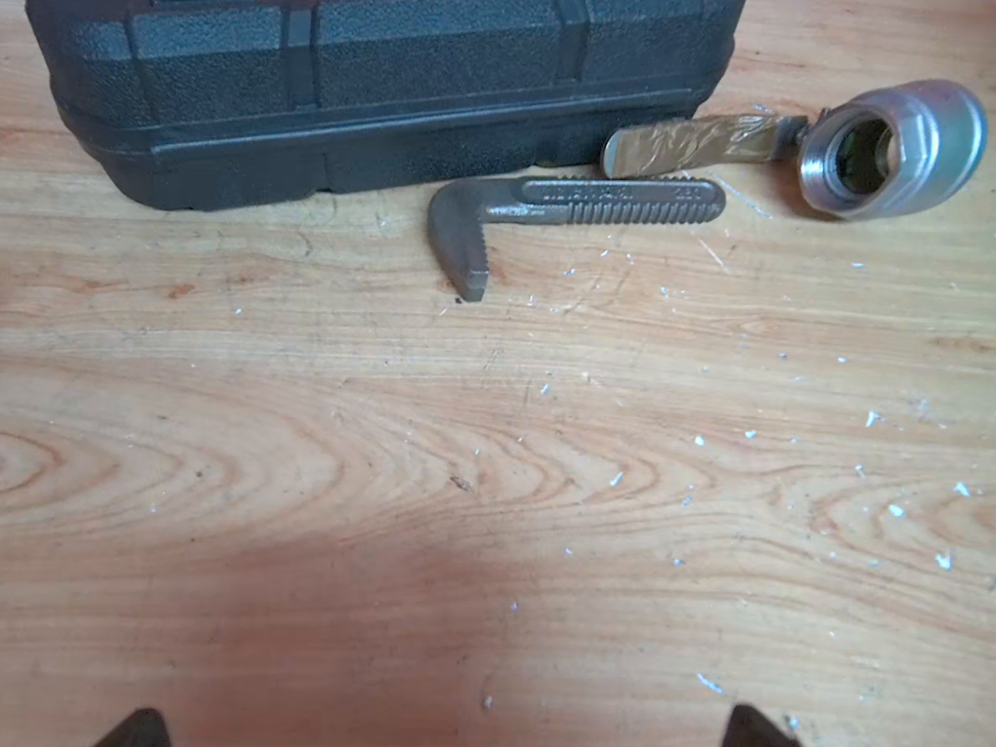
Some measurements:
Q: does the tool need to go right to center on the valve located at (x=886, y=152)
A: Yes
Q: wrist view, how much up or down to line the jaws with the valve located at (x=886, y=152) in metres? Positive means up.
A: 0.076
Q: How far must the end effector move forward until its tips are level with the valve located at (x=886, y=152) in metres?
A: 0.164
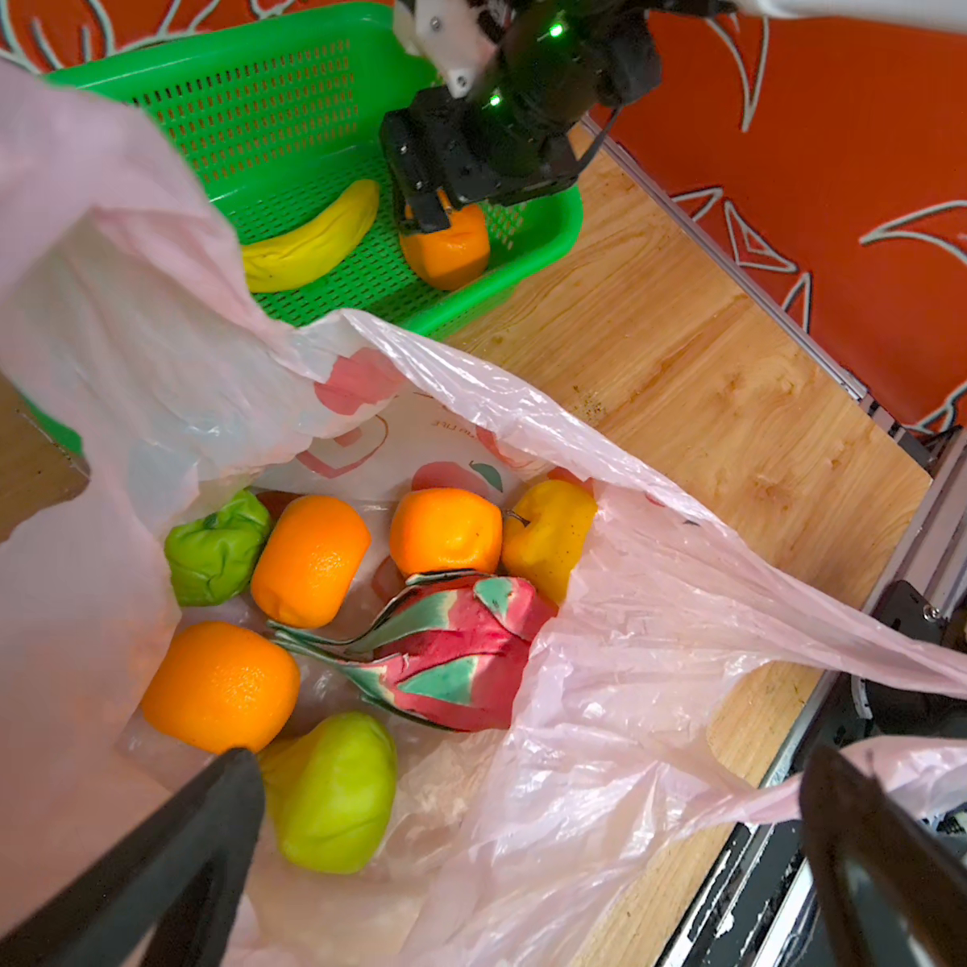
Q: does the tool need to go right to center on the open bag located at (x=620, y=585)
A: Yes
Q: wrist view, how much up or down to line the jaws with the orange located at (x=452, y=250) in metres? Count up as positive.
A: 0.039
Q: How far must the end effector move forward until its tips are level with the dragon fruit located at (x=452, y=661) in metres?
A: 0.157
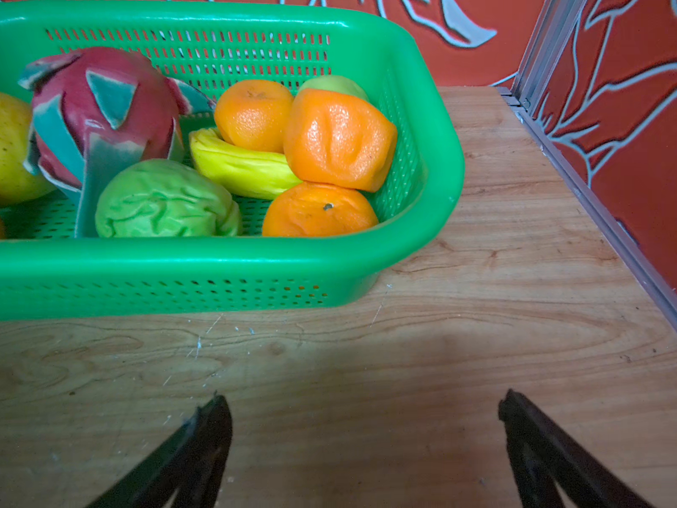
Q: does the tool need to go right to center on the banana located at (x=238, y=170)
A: No
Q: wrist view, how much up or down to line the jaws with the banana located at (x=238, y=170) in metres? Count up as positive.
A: 0.040
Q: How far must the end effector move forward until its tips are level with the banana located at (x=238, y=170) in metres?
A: 0.160
